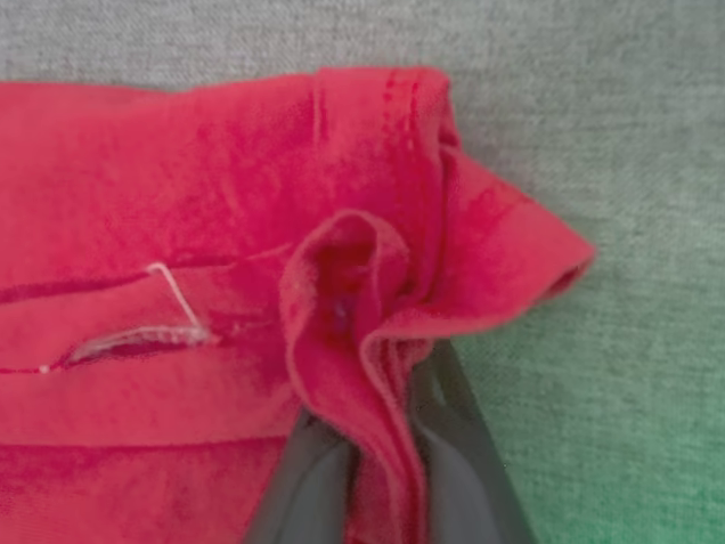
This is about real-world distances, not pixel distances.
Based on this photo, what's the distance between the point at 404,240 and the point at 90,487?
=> ~7.1 centimetres
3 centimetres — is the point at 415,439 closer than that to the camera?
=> nope
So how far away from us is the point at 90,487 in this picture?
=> It's roughly 10.2 centimetres from the lens.
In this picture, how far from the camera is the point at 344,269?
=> About 8.6 centimetres from the camera.
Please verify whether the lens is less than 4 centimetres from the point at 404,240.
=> nope
